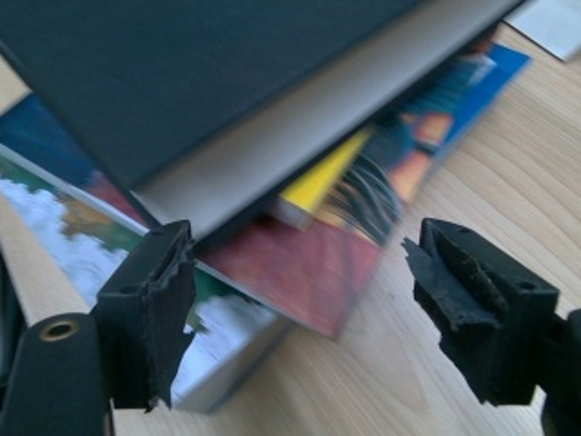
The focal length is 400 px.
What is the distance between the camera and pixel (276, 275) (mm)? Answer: roughly 129 mm
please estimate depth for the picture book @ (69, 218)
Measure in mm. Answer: roughly 157 mm
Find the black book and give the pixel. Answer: (187, 73)
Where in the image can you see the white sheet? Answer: (569, 22)
